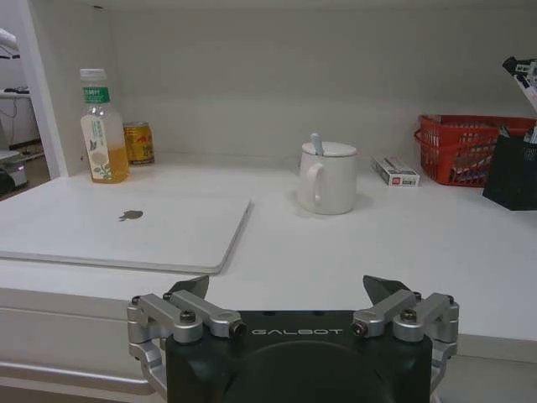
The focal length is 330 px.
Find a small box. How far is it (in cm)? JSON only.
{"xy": [392, 170], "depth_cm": 65.3}
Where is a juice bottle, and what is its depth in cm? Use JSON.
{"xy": [101, 122], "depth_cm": 57.6}
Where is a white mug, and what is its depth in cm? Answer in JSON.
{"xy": [327, 186], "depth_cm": 48.5}
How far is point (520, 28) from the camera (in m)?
0.662
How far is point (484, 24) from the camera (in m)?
0.666
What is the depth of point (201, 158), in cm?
79.9
